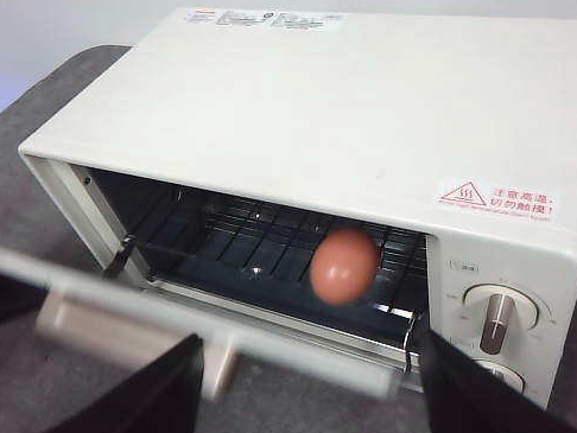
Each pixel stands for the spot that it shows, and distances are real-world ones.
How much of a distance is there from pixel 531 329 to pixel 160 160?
230 millimetres

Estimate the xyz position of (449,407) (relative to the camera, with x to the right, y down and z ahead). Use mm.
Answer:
(30, 36, 99)

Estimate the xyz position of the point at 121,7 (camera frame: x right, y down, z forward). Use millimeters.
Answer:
(-261, -329, 860)

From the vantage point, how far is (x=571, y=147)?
0.267 meters

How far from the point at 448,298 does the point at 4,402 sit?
40.2cm

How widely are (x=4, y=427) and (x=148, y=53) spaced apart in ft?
1.092

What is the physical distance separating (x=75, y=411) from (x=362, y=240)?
29.0 cm

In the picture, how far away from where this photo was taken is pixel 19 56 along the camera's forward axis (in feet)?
3.366

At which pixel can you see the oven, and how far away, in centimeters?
(395, 93), 33.0 centimeters

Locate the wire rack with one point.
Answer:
(265, 241)

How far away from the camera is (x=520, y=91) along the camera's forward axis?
30.7 cm

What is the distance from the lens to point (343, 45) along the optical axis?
0.385 meters

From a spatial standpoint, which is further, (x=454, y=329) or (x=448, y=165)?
(x=454, y=329)

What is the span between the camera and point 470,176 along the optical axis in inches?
10.49

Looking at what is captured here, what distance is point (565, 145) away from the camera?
0.269 metres

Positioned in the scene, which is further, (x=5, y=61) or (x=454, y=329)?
(x=5, y=61)

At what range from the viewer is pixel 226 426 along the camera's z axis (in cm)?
41.7

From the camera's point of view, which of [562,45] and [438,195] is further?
[562,45]

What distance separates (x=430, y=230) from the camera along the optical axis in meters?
0.251
